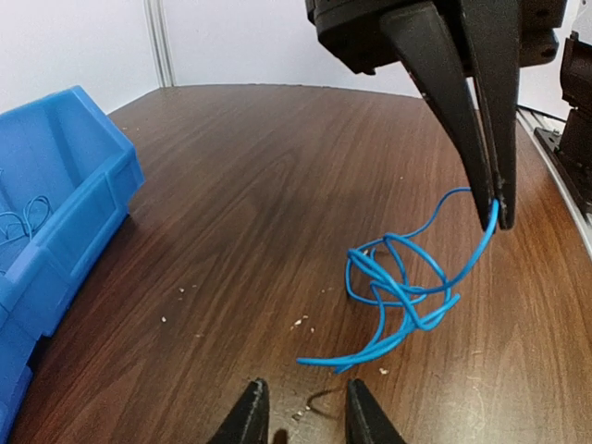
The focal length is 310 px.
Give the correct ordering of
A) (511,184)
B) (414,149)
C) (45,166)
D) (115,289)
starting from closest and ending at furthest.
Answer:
(511,184)
(115,289)
(45,166)
(414,149)

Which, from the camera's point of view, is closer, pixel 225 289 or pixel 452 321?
pixel 452 321

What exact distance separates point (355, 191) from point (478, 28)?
0.178 meters

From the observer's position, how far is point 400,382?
0.417 feet

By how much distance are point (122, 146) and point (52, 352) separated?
0.493 ft

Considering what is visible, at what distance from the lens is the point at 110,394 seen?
0.121m

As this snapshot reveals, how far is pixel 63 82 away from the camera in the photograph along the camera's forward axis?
1.300 ft

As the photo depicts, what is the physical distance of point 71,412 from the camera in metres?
0.110

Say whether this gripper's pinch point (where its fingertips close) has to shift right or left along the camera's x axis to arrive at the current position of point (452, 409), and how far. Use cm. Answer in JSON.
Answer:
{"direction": "right", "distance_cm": 6.6}

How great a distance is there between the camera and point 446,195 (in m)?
0.234

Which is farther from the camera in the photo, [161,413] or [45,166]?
[45,166]

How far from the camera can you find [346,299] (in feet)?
0.542

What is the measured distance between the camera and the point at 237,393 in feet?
0.415

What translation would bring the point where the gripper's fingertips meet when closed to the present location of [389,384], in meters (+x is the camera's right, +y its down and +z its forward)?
(0.038, 0.017, 0.034)

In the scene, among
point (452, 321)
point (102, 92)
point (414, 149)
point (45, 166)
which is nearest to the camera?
point (452, 321)

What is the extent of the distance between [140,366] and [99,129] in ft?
0.549

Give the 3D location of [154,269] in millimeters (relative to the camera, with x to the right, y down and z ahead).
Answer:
(-98, 25, 186)

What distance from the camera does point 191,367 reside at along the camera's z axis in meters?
0.136

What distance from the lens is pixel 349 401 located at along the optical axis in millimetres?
87

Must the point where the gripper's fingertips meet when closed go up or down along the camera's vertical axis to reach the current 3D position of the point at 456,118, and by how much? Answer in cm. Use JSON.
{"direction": "up", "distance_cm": 8.7}

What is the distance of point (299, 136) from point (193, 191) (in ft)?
0.444

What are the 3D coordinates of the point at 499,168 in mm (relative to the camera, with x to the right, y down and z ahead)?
(60, -19, 81)

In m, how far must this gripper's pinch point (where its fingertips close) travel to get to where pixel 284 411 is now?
0.038

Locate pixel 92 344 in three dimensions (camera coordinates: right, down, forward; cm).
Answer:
(-12.1, 6.5, 14.2)

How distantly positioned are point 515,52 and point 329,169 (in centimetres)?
20.8

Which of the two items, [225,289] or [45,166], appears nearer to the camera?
[225,289]

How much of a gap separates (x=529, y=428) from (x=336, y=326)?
0.112 m
